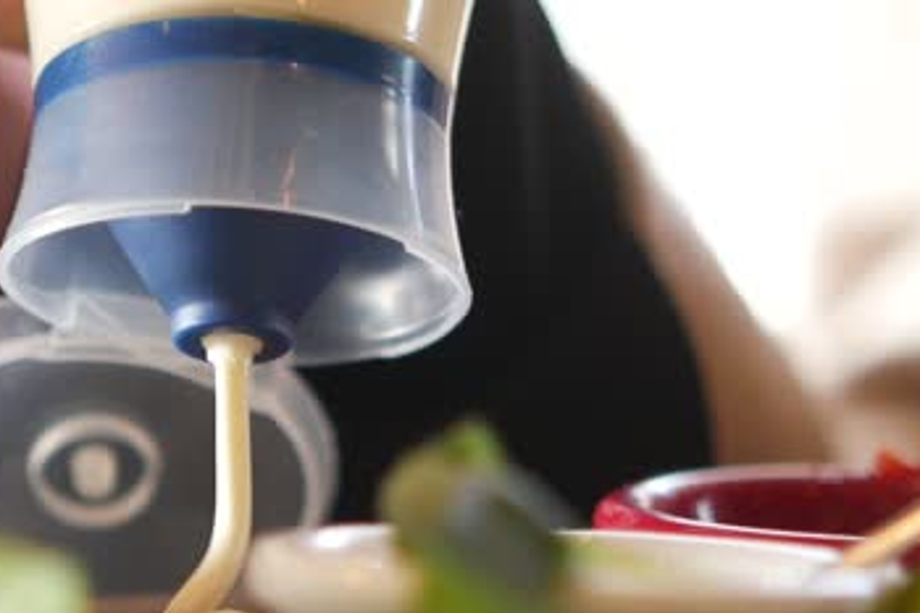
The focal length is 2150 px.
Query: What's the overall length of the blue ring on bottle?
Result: Roughly 1.9 in
